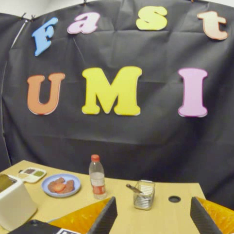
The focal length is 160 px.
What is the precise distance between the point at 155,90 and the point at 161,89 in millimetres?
35

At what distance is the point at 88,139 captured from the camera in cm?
93.9

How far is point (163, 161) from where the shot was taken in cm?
84.3

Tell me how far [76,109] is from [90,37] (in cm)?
54.0

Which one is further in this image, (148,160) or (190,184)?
(148,160)

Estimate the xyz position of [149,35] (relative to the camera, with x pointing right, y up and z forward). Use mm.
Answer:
(158, 571, 808)

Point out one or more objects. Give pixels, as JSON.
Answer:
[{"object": "toaster", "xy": [7, 203]}]

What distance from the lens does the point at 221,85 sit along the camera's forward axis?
70.8cm

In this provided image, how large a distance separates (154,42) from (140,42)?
0.262ft

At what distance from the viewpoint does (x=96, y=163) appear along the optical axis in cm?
58.2

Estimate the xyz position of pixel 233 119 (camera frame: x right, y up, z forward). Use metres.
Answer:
(0.630, -0.001, 0.684)

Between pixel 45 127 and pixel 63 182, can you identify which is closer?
pixel 63 182

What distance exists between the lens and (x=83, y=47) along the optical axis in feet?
2.977

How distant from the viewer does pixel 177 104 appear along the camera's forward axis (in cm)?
79.1

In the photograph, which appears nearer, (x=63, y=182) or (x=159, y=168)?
(x=63, y=182)

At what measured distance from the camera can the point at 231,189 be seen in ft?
2.209

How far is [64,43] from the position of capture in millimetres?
930

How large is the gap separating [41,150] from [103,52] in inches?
32.81
